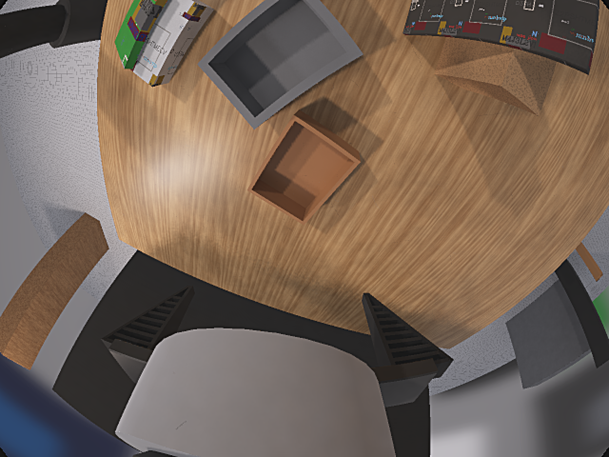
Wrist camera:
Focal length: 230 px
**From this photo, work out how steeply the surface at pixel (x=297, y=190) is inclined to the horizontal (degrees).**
0

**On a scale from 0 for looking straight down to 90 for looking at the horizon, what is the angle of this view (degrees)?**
40

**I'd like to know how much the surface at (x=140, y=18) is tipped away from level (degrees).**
25

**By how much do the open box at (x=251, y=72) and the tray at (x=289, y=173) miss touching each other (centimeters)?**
1.1

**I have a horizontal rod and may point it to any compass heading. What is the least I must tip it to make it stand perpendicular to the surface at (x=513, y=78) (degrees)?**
90

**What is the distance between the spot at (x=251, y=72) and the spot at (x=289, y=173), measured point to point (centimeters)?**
11.6

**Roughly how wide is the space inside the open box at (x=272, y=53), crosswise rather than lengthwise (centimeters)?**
6.8

